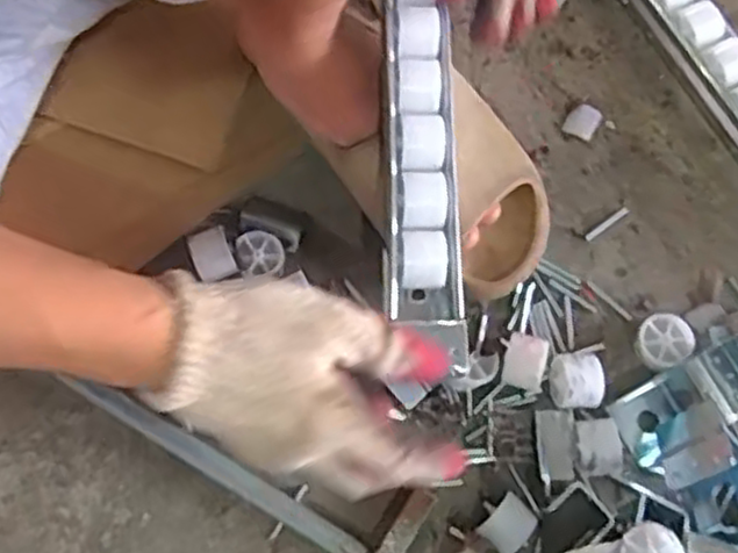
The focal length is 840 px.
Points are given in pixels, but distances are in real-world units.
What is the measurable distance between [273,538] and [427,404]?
0.425 feet

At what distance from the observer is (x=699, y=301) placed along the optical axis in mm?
587

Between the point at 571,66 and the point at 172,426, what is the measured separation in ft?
1.298

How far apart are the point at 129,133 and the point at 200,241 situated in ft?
0.350

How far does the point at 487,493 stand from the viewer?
56.4cm

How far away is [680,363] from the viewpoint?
552mm

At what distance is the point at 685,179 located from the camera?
0.610 m

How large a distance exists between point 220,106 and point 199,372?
0.943ft

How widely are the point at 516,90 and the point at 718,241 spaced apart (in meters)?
0.187

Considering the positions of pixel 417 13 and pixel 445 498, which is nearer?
pixel 417 13

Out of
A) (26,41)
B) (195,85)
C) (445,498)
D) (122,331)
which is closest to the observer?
(122,331)

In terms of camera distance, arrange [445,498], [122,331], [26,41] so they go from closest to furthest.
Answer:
1. [122,331]
2. [26,41]
3. [445,498]

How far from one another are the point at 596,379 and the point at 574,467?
60 millimetres

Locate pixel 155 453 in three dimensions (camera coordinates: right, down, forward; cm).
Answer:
(-14.2, 11.6, 57.8)

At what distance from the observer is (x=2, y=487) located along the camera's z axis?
1.888 feet

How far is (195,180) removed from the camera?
0.616 m

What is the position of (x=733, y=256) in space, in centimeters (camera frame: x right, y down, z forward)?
(26.1, -1.5, 59.4)

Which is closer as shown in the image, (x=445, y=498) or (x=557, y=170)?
(x=445, y=498)

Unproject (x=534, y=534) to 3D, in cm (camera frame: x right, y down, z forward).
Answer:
(10.6, 16.3, 54.9)

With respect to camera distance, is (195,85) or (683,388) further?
(195,85)

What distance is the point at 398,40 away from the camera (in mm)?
513

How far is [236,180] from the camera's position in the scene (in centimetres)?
61.7

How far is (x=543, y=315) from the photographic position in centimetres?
58.9
